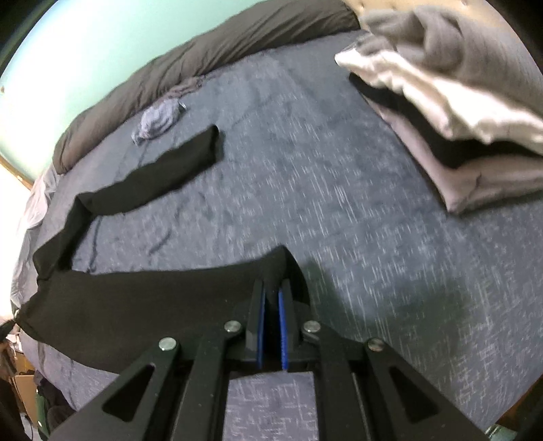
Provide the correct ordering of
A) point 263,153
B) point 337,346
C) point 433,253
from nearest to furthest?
point 337,346
point 433,253
point 263,153

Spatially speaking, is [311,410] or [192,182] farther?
[192,182]

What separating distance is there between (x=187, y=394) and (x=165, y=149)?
1.655 ft

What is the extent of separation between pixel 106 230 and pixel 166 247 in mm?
226

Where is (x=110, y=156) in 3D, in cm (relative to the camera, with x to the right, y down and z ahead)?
(-61.2, -29.1, 57.6)

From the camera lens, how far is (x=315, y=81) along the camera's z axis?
1.232 ft

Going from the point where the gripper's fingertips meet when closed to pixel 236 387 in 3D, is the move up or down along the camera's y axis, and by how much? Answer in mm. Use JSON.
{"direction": "down", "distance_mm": 109}

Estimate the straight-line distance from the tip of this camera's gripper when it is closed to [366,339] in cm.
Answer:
9.5

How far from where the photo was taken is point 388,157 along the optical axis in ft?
0.715

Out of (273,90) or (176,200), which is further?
(273,90)

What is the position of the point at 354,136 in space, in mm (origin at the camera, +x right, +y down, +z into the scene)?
(117, -137, 256)

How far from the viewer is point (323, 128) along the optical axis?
28.6cm

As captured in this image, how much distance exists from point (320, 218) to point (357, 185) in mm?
60

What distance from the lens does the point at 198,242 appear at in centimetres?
26.7

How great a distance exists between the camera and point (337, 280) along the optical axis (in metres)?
0.181

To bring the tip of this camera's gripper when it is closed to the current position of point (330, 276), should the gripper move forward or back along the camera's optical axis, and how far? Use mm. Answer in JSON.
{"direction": "forward", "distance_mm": 57}

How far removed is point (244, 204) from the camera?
0.268 meters

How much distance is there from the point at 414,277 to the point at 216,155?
0.341 m

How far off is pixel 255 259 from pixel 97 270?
370mm

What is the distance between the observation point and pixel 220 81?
555 millimetres

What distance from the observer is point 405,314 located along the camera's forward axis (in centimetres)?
14.1

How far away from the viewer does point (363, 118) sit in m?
0.268

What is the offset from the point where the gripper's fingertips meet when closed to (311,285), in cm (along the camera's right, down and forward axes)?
(3.6, 1.2, 6.0)

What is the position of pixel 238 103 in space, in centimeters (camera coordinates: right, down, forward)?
(-7.8, -30.5, 41.9)

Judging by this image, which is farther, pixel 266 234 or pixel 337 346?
pixel 266 234

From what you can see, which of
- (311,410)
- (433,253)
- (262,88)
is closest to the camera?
(311,410)

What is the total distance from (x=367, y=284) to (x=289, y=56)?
715mm
